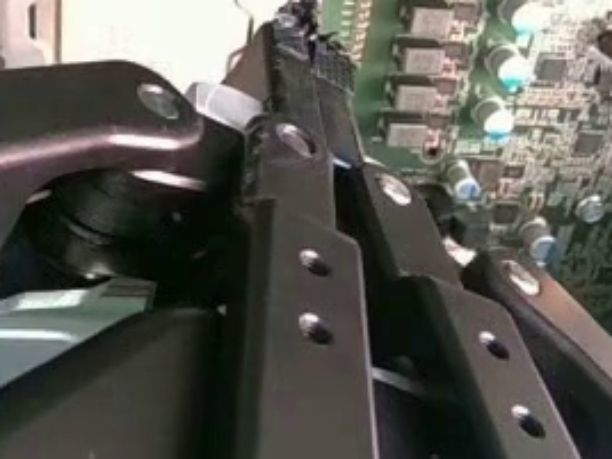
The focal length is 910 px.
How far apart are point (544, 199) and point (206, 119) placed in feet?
0.52

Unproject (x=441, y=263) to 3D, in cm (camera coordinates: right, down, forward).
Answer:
(1.7, 0.4, 11.8)

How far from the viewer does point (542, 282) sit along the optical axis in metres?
0.13

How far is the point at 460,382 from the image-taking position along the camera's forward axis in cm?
9.1

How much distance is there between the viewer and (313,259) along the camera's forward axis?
0.317 ft

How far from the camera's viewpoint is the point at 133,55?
0.673 feet

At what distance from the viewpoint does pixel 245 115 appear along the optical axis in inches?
5.29

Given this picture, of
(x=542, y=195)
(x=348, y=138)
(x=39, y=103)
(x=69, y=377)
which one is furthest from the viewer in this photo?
(x=542, y=195)

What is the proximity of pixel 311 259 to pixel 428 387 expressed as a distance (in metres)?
0.02

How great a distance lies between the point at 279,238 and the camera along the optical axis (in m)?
0.10

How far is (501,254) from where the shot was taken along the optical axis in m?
0.13

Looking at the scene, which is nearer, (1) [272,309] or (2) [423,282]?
(1) [272,309]

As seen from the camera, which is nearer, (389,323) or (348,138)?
(389,323)

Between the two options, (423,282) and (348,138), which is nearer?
(423,282)

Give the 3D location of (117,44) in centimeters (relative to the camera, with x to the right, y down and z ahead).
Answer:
(-4.3, -4.3, 20.3)

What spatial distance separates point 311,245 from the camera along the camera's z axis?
98mm

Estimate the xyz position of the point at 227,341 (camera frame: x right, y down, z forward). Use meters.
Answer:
(-0.007, 0.010, 0.085)

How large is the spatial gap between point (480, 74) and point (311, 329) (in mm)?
160

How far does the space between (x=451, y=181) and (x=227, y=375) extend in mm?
172

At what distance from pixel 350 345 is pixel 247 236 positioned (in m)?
0.02

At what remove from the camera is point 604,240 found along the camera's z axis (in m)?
0.27

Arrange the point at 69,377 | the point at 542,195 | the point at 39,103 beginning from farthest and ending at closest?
1. the point at 542,195
2. the point at 39,103
3. the point at 69,377

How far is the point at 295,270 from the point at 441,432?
2.1 cm
